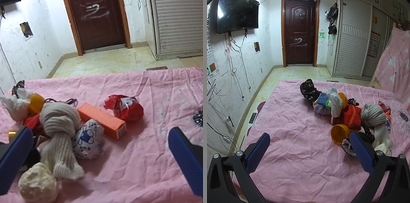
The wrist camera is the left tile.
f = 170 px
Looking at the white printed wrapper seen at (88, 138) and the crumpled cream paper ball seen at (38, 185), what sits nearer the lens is the crumpled cream paper ball.
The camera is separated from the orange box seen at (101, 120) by 9.9 inches.
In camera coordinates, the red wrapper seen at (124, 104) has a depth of 10.5 inches.
